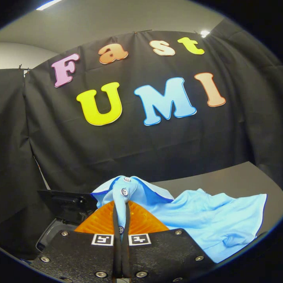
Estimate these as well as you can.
[request] So how far away from us is the washer @ <65, 206> in this picture?
[A] 0.719 meters [B] 0.365 meters
[reply] B
[request] Length of the straight line joining the washer @ <65, 206> and pixel <82, 238>?
[A] 0.449 meters [B] 0.299 meters [C] 0.675 meters
[reply] A
[request] please estimate depth for pixel <82, 238>
[A] 0.053 meters [B] 0.027 meters
[reply] A
[request] Distance from camera: which is greater, pixel <64, 204> or pixel <143, 96>?
[A] pixel <64, 204> [B] pixel <143, 96>
[reply] B
